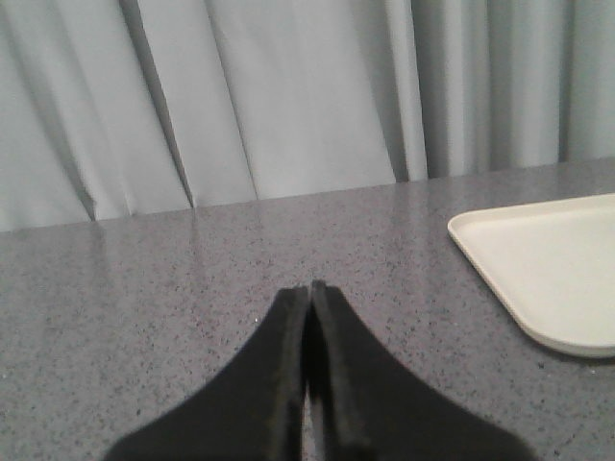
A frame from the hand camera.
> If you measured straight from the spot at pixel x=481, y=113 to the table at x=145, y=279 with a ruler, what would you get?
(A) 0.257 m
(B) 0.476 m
B
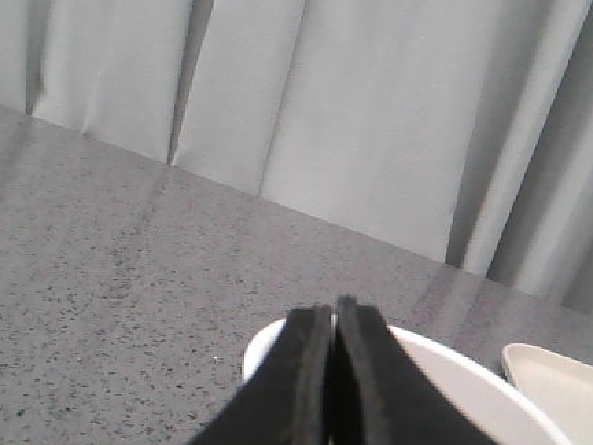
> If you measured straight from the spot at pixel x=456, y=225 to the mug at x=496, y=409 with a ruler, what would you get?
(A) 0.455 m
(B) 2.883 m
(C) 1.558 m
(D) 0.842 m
A
